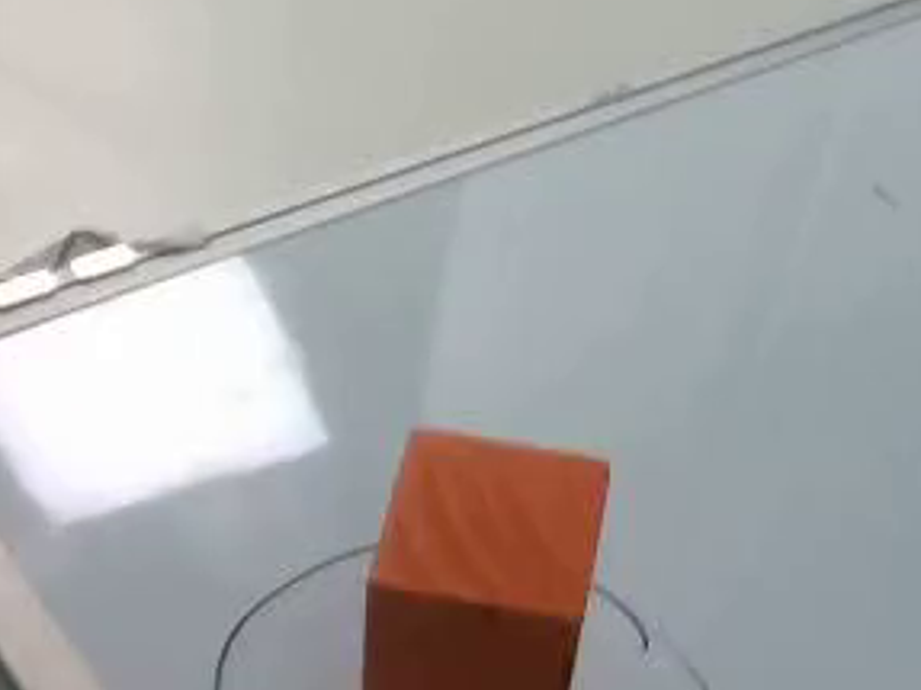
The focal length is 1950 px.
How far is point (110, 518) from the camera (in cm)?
55.9
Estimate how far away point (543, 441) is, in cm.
60.7
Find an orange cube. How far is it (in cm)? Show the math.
Location: (482, 579)
Endpoints: (365, 610), (577, 650)
Apparent size = √((577 − 365)² + (650 − 610)²) = 216 px
True size ≈ 4.8 cm
Distance = focal length × true size ÷ apparent size = 1950 × 4.8 ÷ 216 = 43.3 cm
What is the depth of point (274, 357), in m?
0.61
